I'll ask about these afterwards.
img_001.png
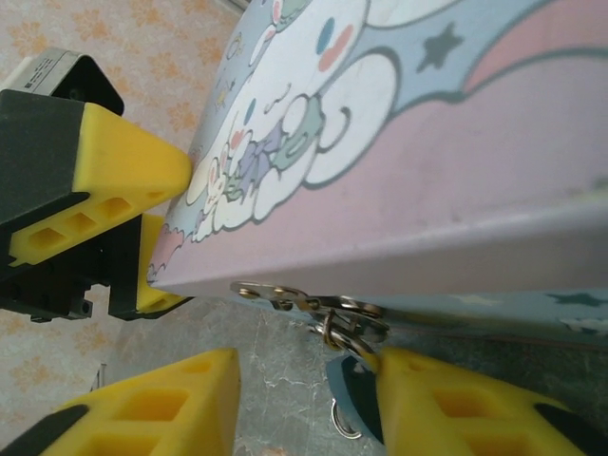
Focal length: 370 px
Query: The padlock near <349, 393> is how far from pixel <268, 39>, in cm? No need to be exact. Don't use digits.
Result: ten centimetres
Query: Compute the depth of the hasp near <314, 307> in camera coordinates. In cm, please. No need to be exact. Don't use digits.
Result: eight centimetres
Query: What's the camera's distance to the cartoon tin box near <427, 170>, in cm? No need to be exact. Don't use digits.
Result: four centimetres
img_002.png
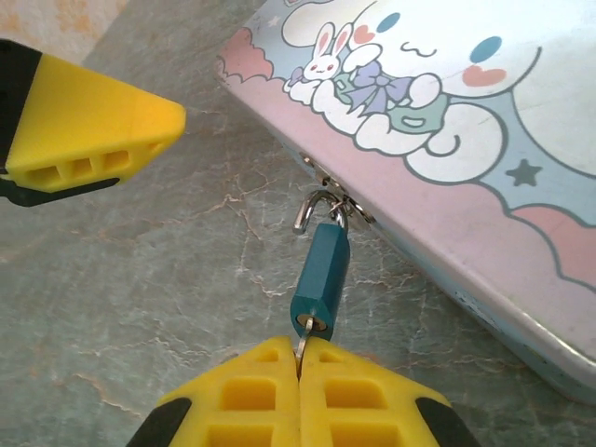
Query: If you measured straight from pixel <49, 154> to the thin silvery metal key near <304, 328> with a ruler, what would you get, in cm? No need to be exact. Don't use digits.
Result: eleven centimetres
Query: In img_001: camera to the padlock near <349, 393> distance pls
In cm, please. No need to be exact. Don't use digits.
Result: ten centimetres
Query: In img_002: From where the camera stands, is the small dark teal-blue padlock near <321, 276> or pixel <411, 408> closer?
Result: pixel <411, 408>
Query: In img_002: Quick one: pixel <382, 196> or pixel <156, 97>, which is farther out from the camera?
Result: pixel <156, 97>
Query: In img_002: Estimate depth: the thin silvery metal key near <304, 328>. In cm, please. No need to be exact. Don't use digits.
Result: ten centimetres
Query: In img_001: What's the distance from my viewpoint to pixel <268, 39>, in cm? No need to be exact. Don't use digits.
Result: eleven centimetres
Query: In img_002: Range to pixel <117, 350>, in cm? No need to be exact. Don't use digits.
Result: twenty-one centimetres
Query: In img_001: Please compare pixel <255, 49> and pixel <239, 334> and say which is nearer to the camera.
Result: pixel <255, 49>
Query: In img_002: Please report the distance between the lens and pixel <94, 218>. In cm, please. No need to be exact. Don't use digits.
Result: thirty centimetres
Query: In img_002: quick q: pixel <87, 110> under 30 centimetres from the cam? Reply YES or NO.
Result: YES
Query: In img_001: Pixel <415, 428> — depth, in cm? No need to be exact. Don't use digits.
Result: six centimetres
